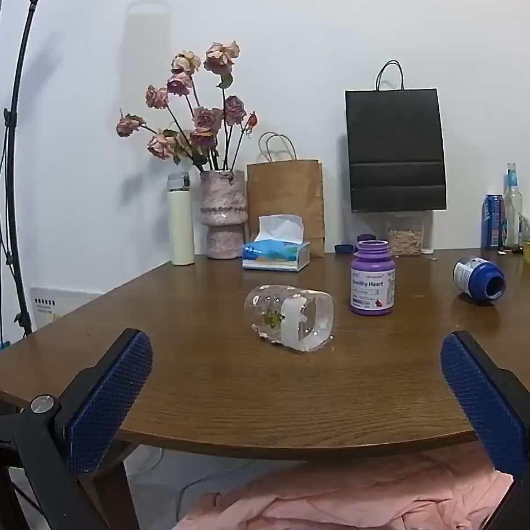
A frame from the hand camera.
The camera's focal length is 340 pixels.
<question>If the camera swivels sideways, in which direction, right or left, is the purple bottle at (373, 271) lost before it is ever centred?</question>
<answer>Left</answer>
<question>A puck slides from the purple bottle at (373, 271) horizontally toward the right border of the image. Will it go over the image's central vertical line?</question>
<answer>No</answer>
